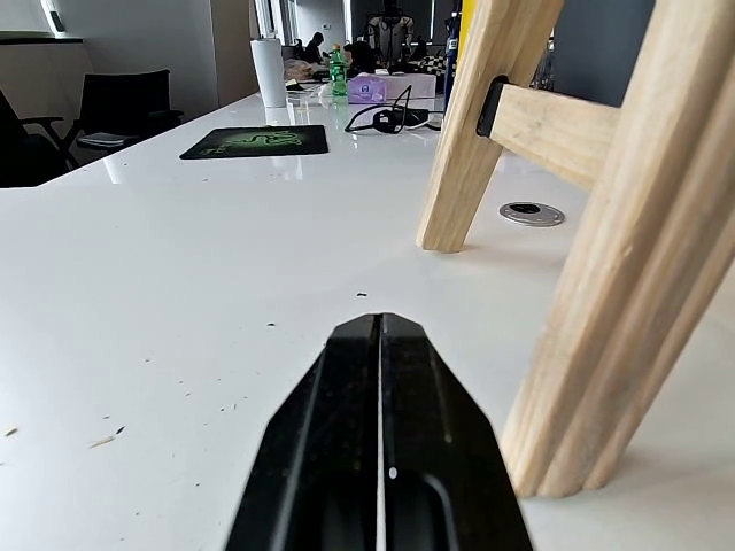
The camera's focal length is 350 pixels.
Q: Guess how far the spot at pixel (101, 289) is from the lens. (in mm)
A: Close to 242 millimetres.
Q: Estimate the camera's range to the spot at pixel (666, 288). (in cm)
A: Depth: 8.8 centimetres.
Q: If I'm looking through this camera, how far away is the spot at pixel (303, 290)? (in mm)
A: Close to 236 millimetres.
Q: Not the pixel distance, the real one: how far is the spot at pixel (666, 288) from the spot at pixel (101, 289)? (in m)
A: Roughly 0.305 metres.
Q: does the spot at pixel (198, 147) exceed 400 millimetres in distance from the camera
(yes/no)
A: yes
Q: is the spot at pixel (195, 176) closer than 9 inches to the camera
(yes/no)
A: no
